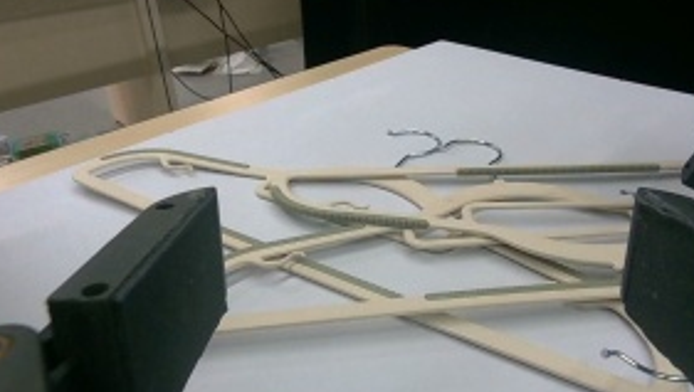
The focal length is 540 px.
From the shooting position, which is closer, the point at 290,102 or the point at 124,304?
the point at 124,304

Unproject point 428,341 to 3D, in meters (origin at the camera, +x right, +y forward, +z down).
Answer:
(0.041, 0.268, 0.073)

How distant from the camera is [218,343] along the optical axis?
27.7cm

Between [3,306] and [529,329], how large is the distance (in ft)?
0.942

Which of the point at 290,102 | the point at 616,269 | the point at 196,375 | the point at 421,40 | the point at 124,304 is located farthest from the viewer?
the point at 421,40

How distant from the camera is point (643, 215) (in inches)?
3.64

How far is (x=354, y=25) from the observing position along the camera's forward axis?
1.410 m

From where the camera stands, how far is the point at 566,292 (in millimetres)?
283

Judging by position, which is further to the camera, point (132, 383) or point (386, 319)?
point (386, 319)

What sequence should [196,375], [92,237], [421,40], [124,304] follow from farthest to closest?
[421,40], [92,237], [196,375], [124,304]

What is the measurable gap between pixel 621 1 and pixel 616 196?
0.720m

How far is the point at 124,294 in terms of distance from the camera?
0.069m

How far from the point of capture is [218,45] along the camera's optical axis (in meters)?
1.742

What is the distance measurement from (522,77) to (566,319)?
37.4 cm

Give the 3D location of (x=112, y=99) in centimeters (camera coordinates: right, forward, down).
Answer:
(-85.1, 199.3, -35.3)

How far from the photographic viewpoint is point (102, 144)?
0.536 meters

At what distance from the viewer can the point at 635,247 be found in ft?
0.313

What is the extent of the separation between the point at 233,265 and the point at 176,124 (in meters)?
0.287

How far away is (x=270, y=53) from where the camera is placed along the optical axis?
195.9 cm

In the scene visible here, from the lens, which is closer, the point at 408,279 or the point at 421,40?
the point at 408,279

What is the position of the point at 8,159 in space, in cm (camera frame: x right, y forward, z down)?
(-109.4, 179.6, -12.2)

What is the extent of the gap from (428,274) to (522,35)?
935 mm

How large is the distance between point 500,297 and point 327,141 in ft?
0.761
